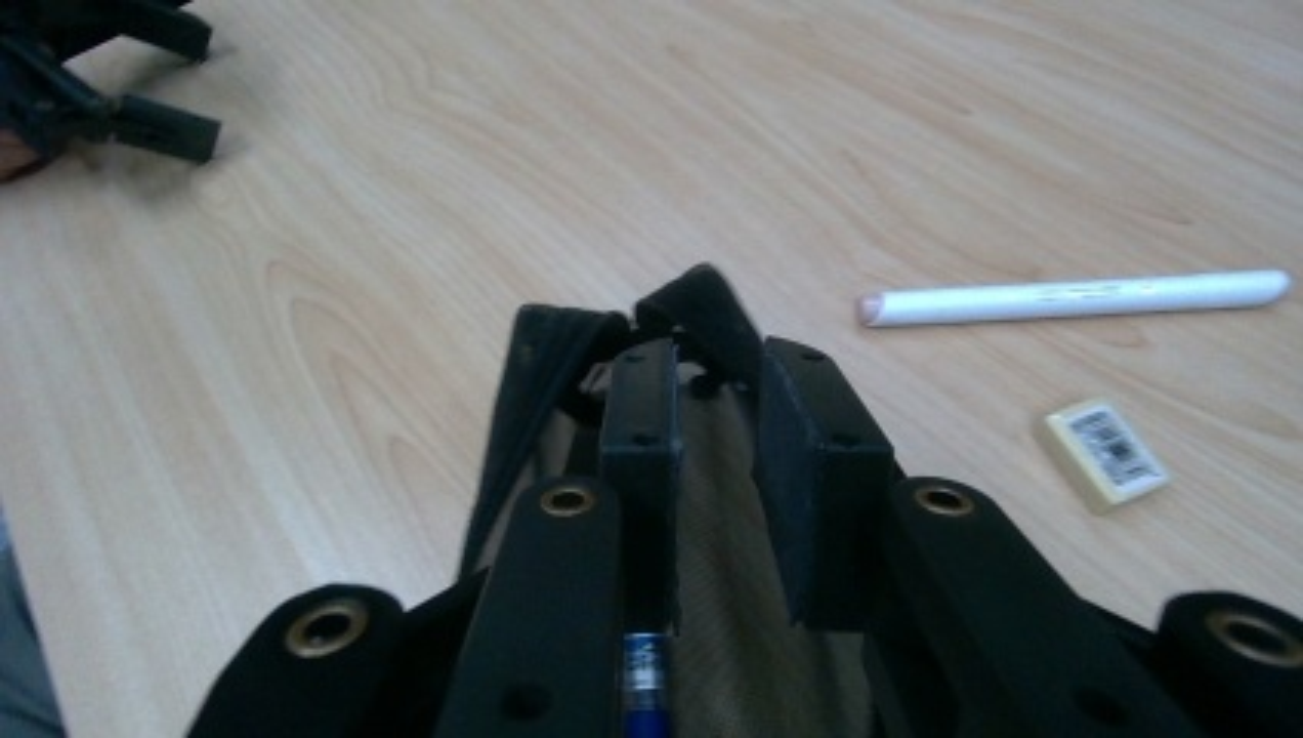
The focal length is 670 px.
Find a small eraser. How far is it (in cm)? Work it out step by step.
Location: (1114, 472)
Endpoints: (1067, 479), (1131, 431)
Size in pixels = sqrt((1131 - 1067)^2 + (479 - 431)^2) = 80 px
Actual size: about 2.4 cm
Distance from the camera = focal length * actual size / size in pixels = 670 * 2.4 / 80 = 20.1 cm
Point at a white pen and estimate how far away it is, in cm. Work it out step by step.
Location: (1218, 290)
Endpoints: (858, 310), (1288, 286)
Size in pixels = sqrt((1288 - 858)^2 + (310 - 286)^2) = 431 px
Actual size: about 14.6 cm
Distance from the camera = focal length * actual size / size in pixels = 670 * 14.6 / 431 = 22.7 cm
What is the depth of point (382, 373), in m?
0.26
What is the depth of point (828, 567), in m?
0.08
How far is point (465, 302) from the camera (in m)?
0.28
